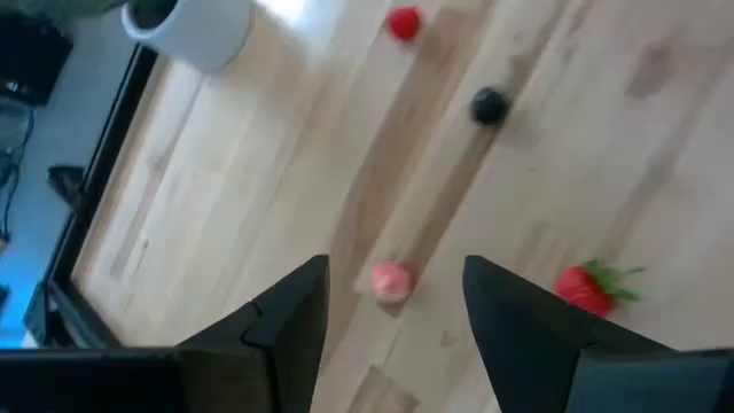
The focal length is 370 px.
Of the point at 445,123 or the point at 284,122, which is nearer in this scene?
the point at 445,123

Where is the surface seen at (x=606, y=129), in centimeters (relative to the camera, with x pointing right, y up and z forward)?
(14.9, 5.1, 23.2)

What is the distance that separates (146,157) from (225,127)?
131 millimetres

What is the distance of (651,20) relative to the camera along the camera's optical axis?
22.6 centimetres

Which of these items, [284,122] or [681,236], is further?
[284,122]

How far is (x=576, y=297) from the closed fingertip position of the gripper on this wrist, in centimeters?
14.7

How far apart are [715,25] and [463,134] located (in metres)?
0.15

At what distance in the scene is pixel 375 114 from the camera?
1.004 feet

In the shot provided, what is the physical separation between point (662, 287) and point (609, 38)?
15.7 cm

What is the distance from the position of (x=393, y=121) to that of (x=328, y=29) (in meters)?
0.11

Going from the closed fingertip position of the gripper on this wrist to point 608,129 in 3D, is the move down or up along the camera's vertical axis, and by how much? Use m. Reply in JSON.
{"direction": "up", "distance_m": 0.070}

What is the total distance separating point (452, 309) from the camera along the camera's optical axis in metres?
0.27

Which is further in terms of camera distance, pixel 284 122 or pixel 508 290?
pixel 284 122

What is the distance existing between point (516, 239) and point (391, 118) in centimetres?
13.3

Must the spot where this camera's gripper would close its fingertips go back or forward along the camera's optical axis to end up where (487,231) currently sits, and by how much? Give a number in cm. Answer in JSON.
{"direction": "forward", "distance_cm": 15.0}

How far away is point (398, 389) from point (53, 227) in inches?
105.54

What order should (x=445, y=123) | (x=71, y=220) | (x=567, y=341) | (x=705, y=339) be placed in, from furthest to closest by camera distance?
(x=71, y=220) > (x=445, y=123) > (x=705, y=339) > (x=567, y=341)

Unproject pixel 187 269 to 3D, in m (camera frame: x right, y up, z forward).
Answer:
(-0.193, -0.063, 0.391)

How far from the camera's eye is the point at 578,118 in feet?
0.79

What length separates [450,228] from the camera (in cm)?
27.1

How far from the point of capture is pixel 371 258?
29.7 centimetres

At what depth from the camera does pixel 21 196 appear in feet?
7.81

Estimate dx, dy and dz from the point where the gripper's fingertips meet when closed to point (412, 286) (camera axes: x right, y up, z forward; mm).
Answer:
(22, -38, 170)

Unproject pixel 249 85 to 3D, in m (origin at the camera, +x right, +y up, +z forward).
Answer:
(-0.121, 0.125, 0.373)

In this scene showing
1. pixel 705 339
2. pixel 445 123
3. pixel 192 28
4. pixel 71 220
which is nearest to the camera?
pixel 705 339

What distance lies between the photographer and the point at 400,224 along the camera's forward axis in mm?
288

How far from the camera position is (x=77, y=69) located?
2.17 metres
